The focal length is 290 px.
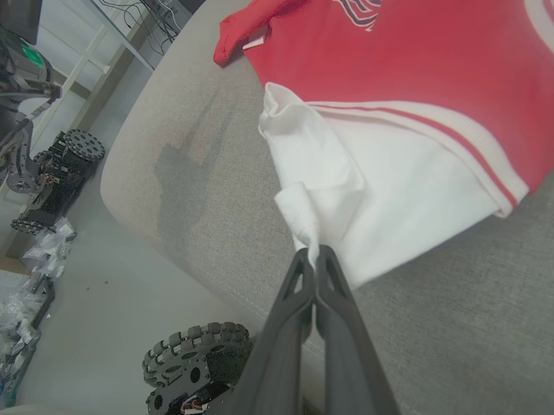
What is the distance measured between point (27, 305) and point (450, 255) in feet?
6.72

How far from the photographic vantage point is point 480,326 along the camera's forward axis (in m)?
0.11

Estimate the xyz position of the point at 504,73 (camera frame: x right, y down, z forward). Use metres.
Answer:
(0.112, -0.067, 0.126)

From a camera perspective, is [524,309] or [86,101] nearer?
[524,309]

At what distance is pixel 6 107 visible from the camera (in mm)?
213

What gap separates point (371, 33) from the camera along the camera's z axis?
200mm

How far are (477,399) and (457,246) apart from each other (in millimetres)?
61

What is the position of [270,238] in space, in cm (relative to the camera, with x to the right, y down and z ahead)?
(-0.4, 2.2, 19.7)

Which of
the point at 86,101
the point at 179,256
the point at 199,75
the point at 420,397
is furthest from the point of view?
the point at 86,101

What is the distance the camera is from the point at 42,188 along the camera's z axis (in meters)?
1.75

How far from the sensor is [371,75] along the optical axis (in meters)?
0.18

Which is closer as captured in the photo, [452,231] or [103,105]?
[452,231]

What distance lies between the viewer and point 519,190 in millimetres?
107

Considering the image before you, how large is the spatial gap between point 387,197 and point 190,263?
178mm

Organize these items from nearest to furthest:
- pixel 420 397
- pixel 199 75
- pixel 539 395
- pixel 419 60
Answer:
pixel 539 395 → pixel 420 397 → pixel 419 60 → pixel 199 75

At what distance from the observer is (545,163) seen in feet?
0.35

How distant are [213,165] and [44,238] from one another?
198.5 centimetres

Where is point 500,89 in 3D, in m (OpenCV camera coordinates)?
(0.107, -0.057, 0.124)

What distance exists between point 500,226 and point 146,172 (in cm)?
35.4

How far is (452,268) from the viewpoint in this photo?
0.397 feet

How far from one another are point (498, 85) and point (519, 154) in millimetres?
41

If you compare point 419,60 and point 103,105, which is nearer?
point 419,60

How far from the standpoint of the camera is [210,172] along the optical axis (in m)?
0.27
